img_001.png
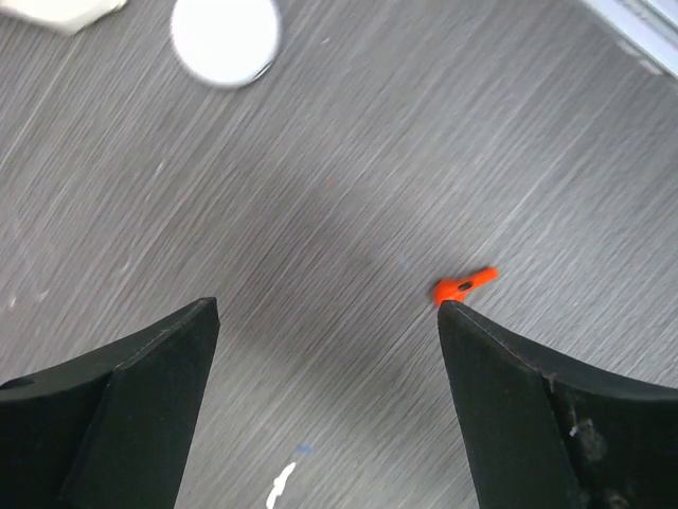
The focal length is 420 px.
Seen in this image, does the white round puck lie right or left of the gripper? Left.
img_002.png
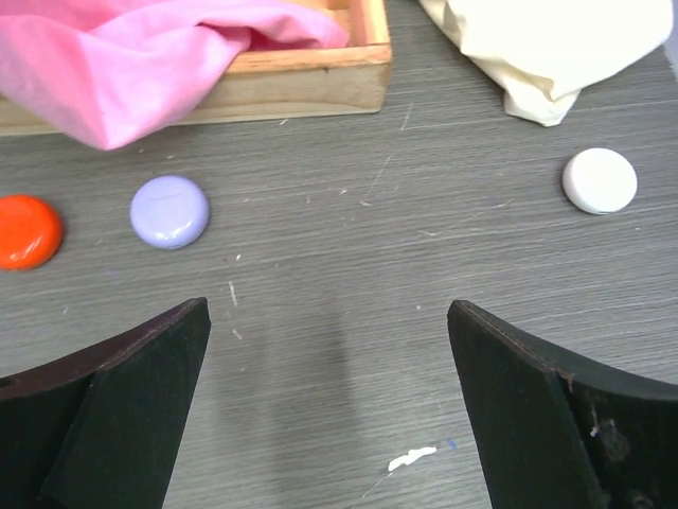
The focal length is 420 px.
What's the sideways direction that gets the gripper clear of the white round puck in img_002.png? Left.
